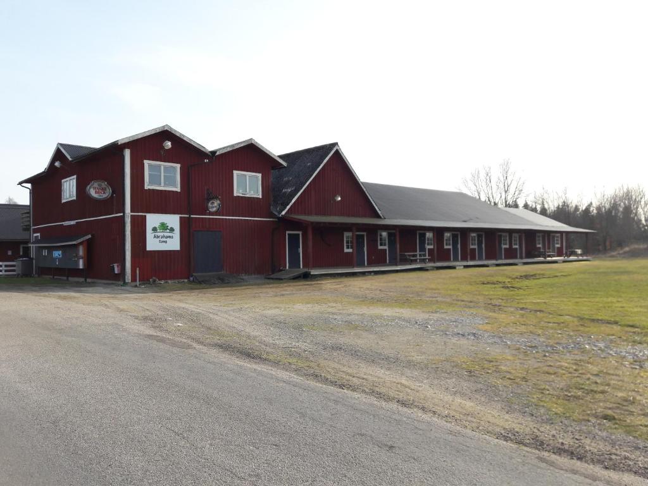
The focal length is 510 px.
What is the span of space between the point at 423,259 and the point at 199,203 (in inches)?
628

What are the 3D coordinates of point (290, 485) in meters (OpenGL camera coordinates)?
(-0.25, -1.78, -3.74)

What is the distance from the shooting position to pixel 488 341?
932cm

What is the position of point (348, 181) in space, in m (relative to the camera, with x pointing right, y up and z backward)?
(1.49, 3.63, -30.38)

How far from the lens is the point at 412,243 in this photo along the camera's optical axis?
34156 mm

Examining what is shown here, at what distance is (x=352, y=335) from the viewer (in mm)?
9797

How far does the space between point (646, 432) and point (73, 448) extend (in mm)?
5316

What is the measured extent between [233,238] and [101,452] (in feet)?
68.5

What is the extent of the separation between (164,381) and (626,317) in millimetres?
10801

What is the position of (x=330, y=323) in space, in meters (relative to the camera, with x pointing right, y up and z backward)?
(0.13, -1.76, -11.25)

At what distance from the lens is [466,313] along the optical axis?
12922 millimetres

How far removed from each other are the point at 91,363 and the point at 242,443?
3803mm

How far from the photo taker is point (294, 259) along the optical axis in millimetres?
27750

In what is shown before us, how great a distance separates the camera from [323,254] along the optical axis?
2883 centimetres

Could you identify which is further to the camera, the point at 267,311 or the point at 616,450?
the point at 267,311

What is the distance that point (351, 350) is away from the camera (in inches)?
333

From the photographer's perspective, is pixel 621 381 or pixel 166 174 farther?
pixel 166 174

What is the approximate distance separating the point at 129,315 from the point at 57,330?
7.59 ft

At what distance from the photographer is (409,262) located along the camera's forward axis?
32844 mm

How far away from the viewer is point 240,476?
12.7ft

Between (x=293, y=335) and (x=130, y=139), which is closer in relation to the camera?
(x=293, y=335)

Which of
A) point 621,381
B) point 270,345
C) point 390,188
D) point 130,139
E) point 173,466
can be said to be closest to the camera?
point 173,466

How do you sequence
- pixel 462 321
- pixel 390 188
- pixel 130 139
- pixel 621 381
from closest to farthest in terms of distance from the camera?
pixel 621 381, pixel 462 321, pixel 130 139, pixel 390 188
